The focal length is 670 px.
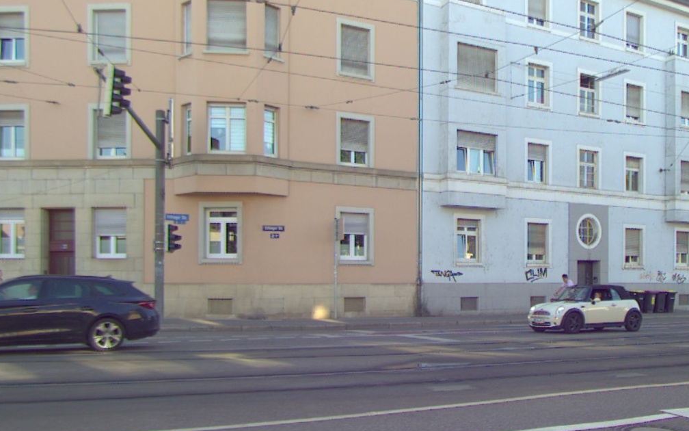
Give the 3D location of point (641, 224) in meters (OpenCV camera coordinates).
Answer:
(14.64, 0.36, 31.66)

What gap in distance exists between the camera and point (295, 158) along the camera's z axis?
24.7 meters

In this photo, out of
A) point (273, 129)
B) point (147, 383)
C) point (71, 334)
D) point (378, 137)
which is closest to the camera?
point (147, 383)

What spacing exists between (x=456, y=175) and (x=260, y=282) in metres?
8.75

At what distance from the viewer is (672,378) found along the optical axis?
8.83m

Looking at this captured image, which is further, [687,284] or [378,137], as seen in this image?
[687,284]

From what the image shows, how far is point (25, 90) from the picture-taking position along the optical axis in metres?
26.0

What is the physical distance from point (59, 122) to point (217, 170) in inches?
247

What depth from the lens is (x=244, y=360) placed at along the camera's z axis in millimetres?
10947

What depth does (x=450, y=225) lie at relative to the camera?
27.3 metres

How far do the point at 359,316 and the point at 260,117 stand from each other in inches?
293

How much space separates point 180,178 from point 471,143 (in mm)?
11287

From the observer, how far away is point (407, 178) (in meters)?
26.5

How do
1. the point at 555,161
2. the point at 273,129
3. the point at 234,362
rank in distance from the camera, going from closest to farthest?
1. the point at 234,362
2. the point at 273,129
3. the point at 555,161

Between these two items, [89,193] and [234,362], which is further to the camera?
[89,193]

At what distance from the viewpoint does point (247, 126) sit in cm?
2379

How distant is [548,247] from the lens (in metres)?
29.2

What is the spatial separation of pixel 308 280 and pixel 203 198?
4512 mm

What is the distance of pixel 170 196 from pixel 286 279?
15.9ft

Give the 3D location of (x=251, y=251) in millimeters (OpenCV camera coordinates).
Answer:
(-3144, 1223, 24044)

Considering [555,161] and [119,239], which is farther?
[555,161]

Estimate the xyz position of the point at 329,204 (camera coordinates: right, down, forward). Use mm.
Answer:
(-510, -379, 25212)

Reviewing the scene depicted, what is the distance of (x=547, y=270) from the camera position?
29.1m
